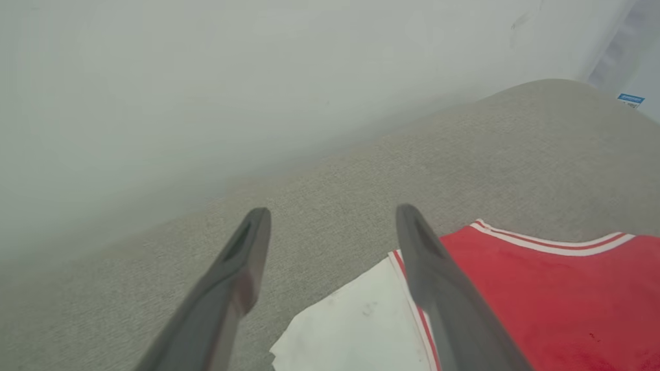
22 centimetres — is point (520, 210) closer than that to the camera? nope
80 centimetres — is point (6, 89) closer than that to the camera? yep
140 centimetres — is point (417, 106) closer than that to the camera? yep
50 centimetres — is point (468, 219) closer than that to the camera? yep
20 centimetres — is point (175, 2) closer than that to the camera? nope
